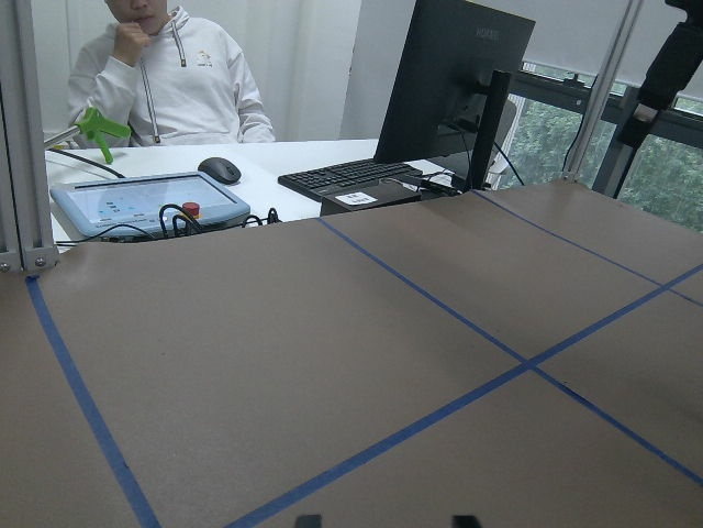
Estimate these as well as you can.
* **farther target (the spot at pixel (582, 386), the spot at pixel (68, 422)):** the spot at pixel (582, 386)
* **3D distance between the spot at pixel (179, 139) and the spot at pixel (68, 422):** 127.2 cm
* **sensor-to-spot at pixel (200, 41) distance:** 158.4 cm
* **the spot at pixel (321, 332)–the spot at pixel (46, 231) distance:** 30.6 cm
* **measured depth of the spot at pixel (179, 139):** 151.4 cm
